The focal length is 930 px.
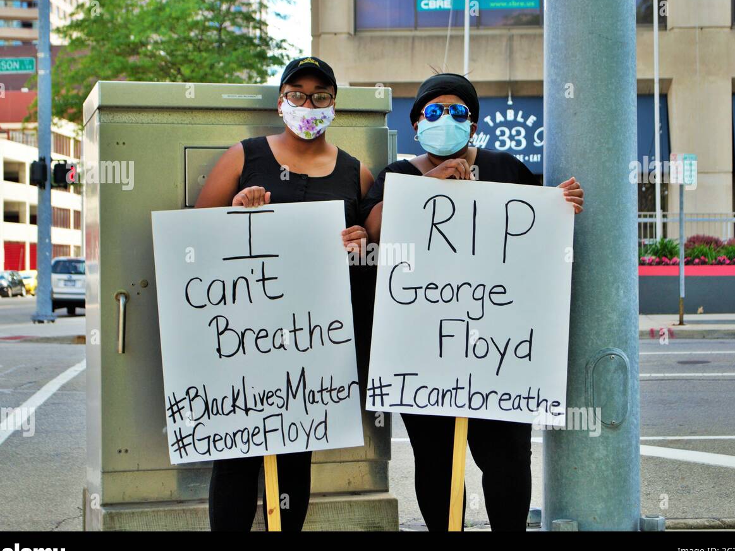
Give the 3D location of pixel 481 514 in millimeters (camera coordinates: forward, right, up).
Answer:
(5505, 681, -1424)

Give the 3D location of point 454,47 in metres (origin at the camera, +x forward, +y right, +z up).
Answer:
(25.33, 2.38, 6.21)

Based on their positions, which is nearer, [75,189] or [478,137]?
[478,137]

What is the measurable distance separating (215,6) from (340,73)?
553 centimetres

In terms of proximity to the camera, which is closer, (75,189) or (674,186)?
(674,186)

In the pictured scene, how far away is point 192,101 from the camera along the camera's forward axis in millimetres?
3966

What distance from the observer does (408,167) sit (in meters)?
3.64

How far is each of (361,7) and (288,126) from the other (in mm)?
23113

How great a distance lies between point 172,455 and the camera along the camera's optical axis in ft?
11.8

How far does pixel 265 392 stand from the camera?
363 cm

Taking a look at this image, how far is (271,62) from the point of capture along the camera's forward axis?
28751 millimetres

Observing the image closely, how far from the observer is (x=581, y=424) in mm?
3585

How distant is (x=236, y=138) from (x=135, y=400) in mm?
1200

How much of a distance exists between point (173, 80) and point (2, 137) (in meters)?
52.6

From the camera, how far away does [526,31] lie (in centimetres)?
2527

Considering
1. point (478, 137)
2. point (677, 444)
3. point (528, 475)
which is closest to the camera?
point (528, 475)

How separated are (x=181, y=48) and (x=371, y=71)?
248 inches

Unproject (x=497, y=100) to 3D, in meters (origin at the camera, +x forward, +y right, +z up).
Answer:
(25.66, 3.60, 4.83)

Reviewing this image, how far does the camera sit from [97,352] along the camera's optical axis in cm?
402

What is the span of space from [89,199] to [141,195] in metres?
0.36

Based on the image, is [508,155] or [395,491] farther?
[395,491]

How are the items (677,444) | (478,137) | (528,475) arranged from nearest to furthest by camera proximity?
(528,475) → (677,444) → (478,137)

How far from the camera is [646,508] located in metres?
5.45
